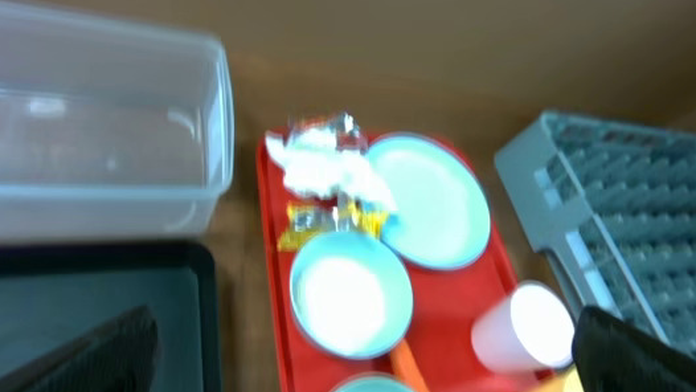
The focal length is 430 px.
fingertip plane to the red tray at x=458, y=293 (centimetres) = 31
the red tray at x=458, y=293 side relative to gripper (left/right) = right
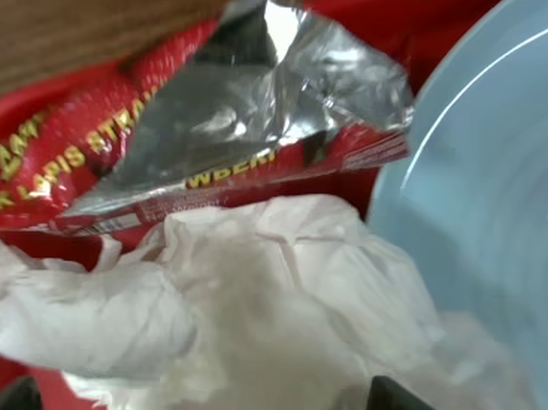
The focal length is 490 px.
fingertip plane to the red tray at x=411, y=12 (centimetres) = 7
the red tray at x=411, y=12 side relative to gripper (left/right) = right
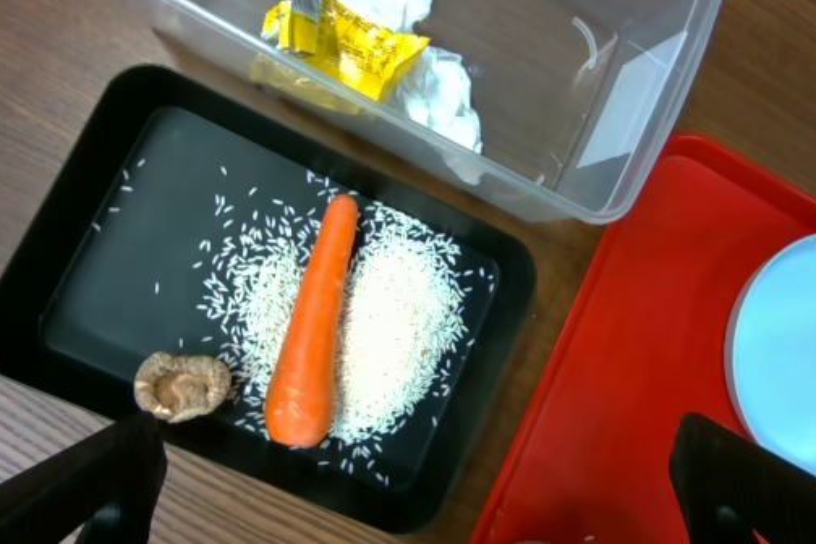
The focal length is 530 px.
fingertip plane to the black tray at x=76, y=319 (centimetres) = 19
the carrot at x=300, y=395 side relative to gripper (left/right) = left
